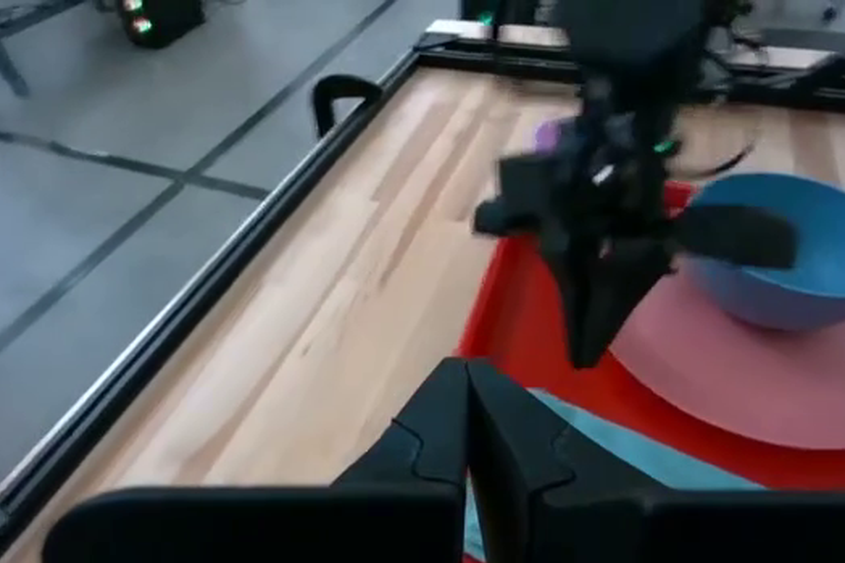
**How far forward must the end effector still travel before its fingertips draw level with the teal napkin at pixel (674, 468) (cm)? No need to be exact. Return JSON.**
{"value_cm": 19}

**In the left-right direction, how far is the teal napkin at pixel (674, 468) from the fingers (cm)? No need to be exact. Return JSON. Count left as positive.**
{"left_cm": -16}

